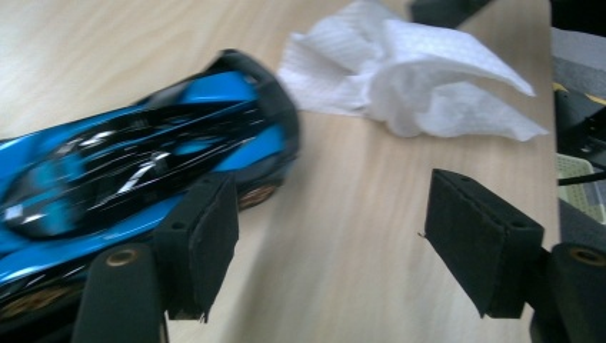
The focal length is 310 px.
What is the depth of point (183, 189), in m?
0.12
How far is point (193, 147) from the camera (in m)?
0.13
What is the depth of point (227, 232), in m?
0.09
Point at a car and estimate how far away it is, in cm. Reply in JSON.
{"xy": [99, 173], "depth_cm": 11.4}
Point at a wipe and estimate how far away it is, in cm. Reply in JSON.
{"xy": [386, 69], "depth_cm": 15.8}
